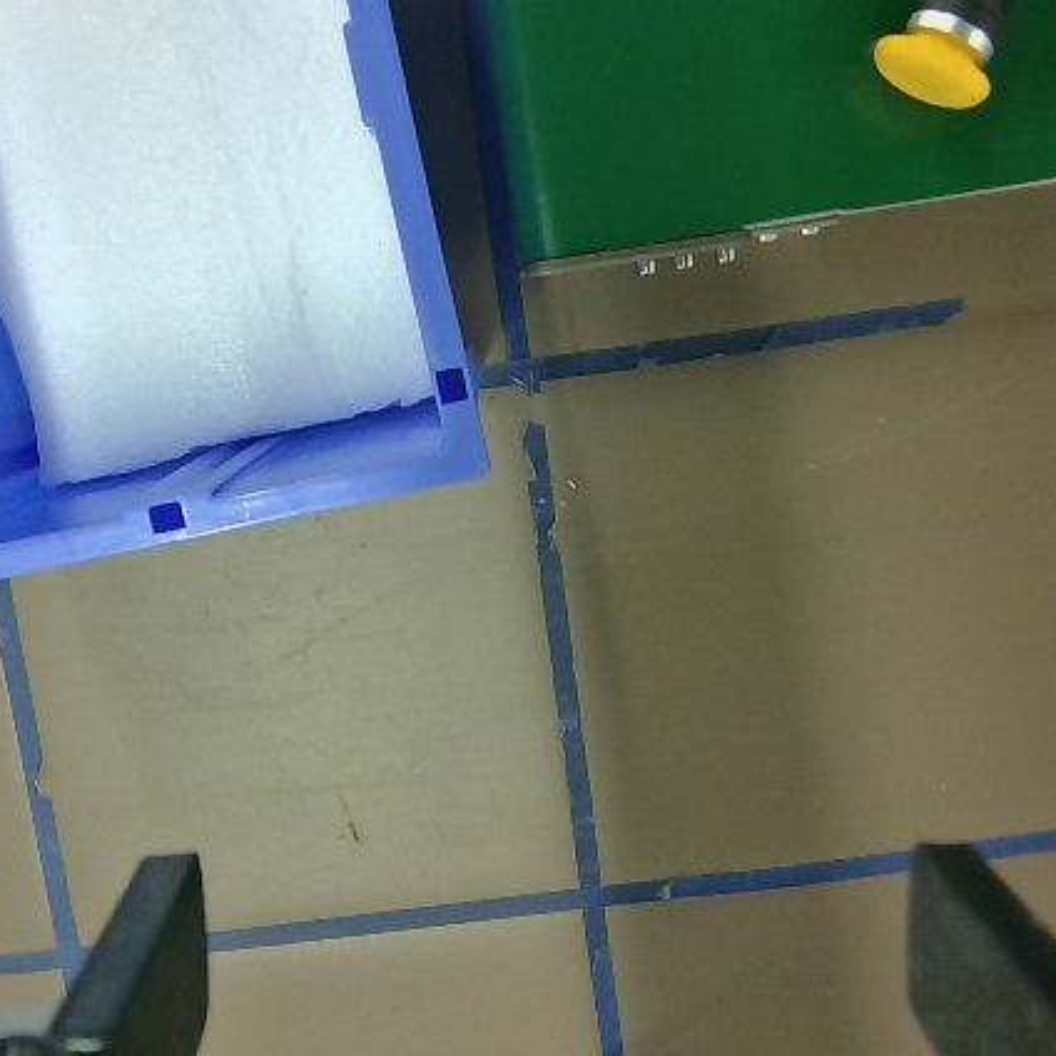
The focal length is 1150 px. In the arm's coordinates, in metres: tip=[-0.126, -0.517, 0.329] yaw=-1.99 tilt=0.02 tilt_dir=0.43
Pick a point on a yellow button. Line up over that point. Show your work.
Yellow button: pixel (930, 66)
Where the gripper would land: (506, 518)
Error right in the image ≈ 0.140 m
Error up in the image ≈ 0.161 m
Image right, in the arm's axes = (cos(yaw), sin(yaw)) = (cos(-1.99), sin(-1.99)) = (-0.407, -0.913)
Image up, in the arm's axes = (-sin(yaw), cos(yaw)) = (0.913, -0.407)
Move = error right × image right + error up × image up = 0.140 × (-0.407, -0.913) + 0.161 × (0.913, -0.407) = (0.090, -0.193) m
New position = tip + move = (-0.126, -0.517) + (0.090, -0.193) = (-0.036, -0.710) m
Length of the move = √(0.090² + (-0.193)²) = 0.213 m
Already lined up (within 0.02 m)? 0.213 ≥ 0.02, so no
